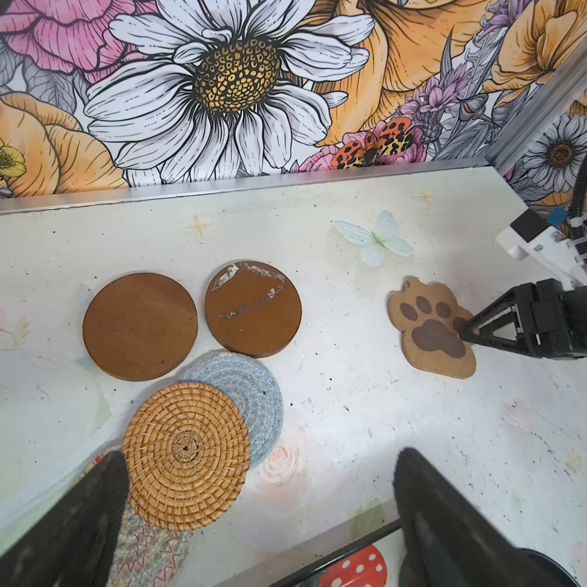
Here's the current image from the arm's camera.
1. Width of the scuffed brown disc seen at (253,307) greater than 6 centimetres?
Yes
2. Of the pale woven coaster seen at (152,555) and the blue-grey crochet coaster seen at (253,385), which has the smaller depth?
The pale woven coaster
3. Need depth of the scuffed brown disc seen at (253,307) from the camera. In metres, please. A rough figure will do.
Around 0.37 metres
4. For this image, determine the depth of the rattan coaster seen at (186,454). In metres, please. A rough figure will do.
Around 0.28 metres
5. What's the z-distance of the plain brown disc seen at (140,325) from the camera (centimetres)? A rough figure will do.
Around 33 centimetres
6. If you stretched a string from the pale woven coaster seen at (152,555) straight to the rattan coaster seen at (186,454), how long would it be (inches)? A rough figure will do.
Around 3 inches
